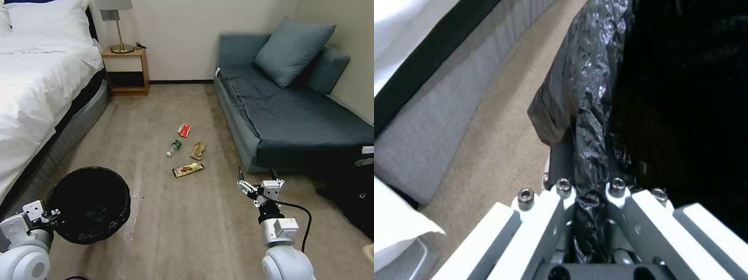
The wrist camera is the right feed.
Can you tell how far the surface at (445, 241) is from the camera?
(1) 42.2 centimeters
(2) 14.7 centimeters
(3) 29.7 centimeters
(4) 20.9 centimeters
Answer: (1) 42.2 centimeters
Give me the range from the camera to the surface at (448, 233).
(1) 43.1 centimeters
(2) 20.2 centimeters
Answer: (1) 43.1 centimeters
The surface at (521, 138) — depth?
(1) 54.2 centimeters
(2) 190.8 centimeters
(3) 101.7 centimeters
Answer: (1) 54.2 centimeters
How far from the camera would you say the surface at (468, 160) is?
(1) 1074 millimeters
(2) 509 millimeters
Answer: (2) 509 millimeters
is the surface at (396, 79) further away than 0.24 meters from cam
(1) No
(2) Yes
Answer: (2) Yes
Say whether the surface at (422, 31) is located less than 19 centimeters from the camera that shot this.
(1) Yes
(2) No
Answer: (2) No
